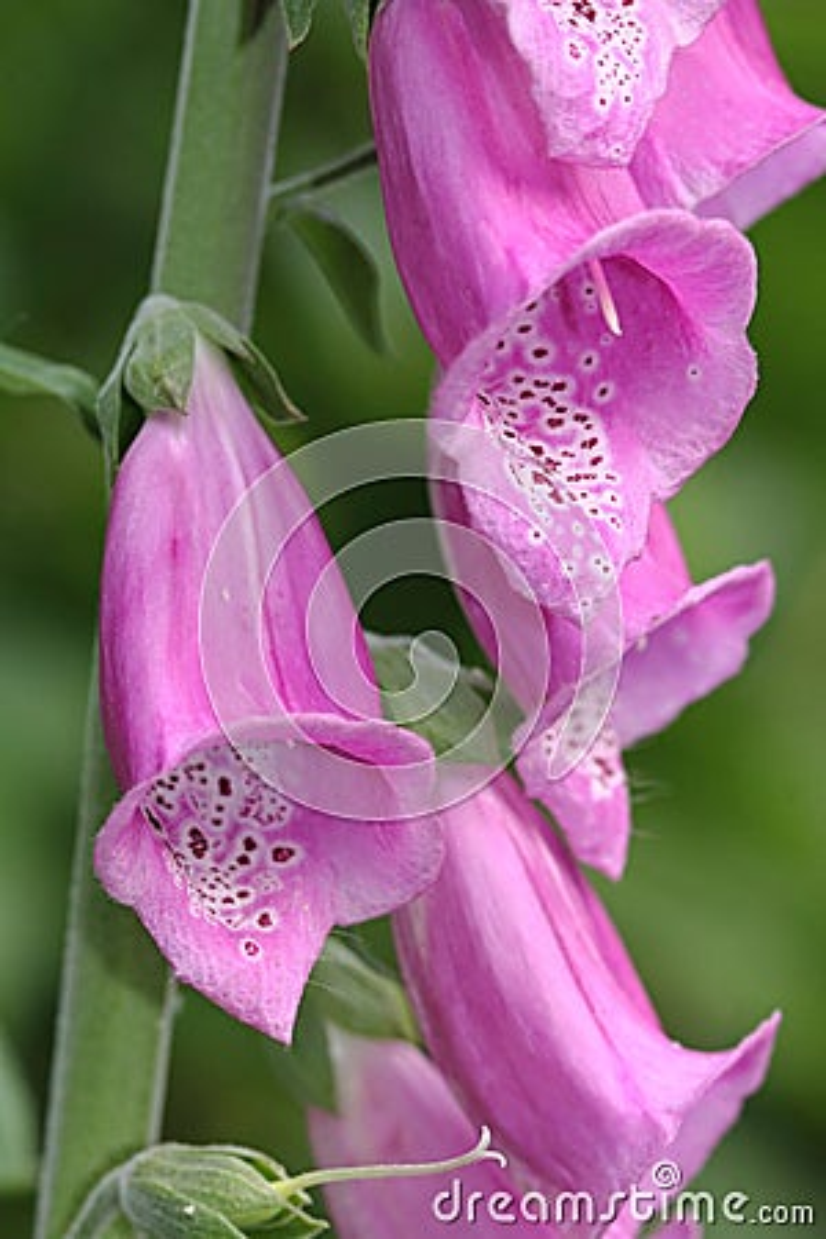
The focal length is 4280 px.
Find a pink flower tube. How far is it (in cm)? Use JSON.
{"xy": [240, 719], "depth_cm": 28.6}
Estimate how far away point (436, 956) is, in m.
0.318
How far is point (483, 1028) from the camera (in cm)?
31.4
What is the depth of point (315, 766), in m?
0.293
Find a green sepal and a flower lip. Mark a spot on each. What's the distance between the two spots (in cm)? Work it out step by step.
Green sepal: at (172, 370), depth ≈ 30.0 cm
Flower lip: at (604, 397), depth ≈ 29.5 cm
Difference across the image ≈ 3.0 cm
Depth difference = 30.0 - 29.5 = 0.5 cm
Total distance = sqrt(difference across the image^2 + depth difference^2) = sqrt(3.0^2 + 0.5^2) = 3.0 cm
